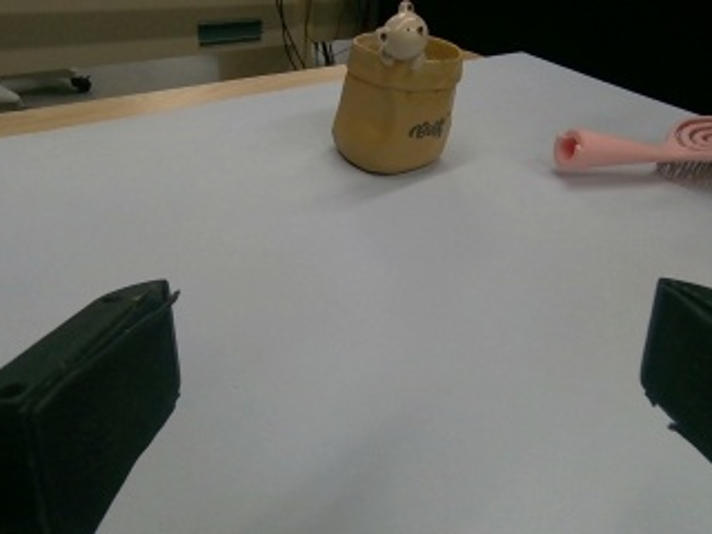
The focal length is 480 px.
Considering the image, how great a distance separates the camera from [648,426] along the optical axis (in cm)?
19.4

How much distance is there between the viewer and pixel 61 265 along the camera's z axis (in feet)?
0.752

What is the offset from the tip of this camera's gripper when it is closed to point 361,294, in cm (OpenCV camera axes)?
(-0.8, 0.7, 12.5)

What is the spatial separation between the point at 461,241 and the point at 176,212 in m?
0.166

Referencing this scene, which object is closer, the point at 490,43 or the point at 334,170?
the point at 334,170

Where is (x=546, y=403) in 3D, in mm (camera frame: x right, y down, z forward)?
(78, 56, 197)

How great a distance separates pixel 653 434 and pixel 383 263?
0.142 meters

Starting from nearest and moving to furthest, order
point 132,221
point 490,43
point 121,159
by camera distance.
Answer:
point 132,221 → point 121,159 → point 490,43

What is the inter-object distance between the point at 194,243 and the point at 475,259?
154mm

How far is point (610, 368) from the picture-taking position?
21.7 cm

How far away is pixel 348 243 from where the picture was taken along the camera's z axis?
270mm

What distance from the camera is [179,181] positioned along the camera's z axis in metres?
0.301

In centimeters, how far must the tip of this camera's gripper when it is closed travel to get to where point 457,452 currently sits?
9.1

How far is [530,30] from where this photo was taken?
4.523 feet

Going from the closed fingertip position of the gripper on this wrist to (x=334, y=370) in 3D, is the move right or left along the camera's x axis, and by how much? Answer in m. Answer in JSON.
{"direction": "left", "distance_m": 0.019}

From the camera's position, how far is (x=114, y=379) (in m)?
0.067

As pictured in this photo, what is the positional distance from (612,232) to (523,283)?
99 millimetres

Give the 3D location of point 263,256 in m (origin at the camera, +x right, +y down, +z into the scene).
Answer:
(-0.048, -0.005, 0.252)

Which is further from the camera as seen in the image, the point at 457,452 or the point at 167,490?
the point at 457,452

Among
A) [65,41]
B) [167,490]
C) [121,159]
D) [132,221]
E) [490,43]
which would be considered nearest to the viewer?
[167,490]

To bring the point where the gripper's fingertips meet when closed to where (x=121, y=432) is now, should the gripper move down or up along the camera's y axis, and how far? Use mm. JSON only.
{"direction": "down", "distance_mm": 18}

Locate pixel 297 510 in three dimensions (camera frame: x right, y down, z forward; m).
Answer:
(-0.019, 0.077, 0.152)

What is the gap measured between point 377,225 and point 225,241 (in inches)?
3.45

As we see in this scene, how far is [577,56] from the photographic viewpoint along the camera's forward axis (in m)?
1.288

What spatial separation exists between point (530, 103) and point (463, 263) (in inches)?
12.55

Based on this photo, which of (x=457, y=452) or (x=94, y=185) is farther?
(x=94, y=185)

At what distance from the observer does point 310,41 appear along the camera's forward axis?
5.366 feet
